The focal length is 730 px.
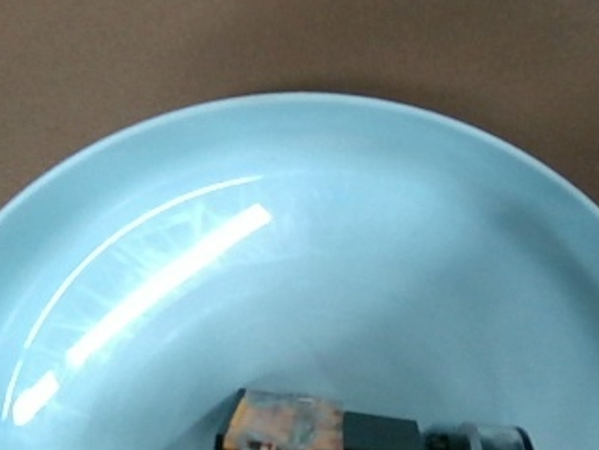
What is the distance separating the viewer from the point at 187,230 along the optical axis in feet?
0.542

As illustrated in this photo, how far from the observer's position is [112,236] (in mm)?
165

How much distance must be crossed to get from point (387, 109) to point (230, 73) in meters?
0.041

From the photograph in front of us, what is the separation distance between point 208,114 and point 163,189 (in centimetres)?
2.1

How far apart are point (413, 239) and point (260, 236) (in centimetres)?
3.4

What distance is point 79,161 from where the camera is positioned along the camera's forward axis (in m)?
0.155

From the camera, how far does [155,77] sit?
172 millimetres

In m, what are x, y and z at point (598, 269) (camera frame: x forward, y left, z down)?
(0.153, -0.066, 0.010)

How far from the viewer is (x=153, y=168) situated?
0.159m

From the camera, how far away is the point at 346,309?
0.538ft

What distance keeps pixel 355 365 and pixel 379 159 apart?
48 millimetres

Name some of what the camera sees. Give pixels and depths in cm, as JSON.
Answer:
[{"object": "blue plate", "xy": [43, 359], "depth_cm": 17.0}]

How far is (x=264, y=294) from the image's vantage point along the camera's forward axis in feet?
0.543

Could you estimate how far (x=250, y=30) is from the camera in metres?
0.169

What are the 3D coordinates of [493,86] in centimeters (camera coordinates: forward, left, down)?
(16.5, -4.5, -3.2)
